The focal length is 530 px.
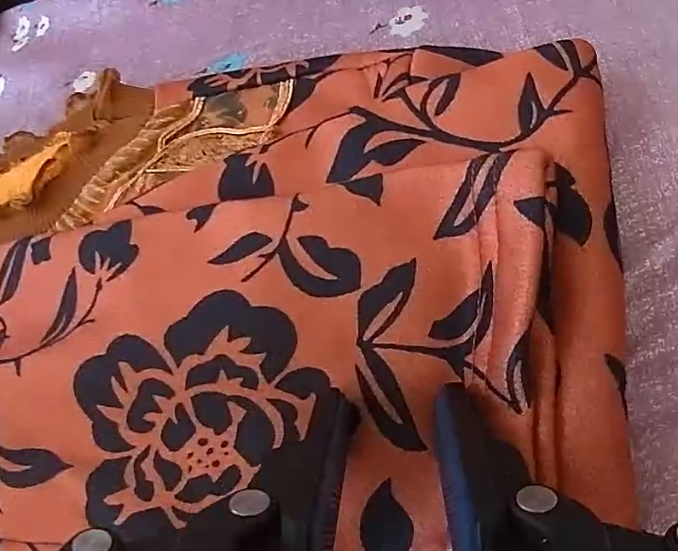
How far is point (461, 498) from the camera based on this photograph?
0.266 feet

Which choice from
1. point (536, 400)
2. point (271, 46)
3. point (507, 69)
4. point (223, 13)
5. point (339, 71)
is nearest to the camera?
point (536, 400)

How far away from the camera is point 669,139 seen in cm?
14.4

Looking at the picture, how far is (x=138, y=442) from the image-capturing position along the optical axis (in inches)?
5.04

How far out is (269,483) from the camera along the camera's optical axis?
0.291 ft

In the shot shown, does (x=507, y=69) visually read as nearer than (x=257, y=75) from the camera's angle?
Yes

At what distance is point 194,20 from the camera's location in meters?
0.274

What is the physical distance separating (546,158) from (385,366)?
0.064 metres

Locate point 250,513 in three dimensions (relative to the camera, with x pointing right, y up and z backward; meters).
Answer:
(-0.015, -0.038, -0.077)

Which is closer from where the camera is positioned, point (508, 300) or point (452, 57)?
point (508, 300)

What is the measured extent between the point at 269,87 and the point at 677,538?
0.204m

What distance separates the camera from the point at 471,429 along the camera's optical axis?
95 millimetres

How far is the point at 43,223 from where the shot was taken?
0.207 meters

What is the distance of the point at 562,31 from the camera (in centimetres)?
18.1

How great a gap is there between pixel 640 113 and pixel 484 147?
0.218ft

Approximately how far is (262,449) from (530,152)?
98 millimetres

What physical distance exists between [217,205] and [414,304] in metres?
0.071

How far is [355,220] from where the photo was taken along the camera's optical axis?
13.9cm

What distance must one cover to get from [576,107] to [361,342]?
89 millimetres

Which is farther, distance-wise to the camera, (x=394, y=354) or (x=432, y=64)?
(x=432, y=64)

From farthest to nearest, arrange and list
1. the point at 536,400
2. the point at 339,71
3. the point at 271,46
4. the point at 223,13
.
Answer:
the point at 223,13
the point at 271,46
the point at 339,71
the point at 536,400

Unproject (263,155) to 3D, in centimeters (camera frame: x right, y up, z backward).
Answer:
(-2.5, 3.9, -17.0)

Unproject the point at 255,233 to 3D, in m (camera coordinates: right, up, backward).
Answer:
(-0.024, 0.012, -0.147)
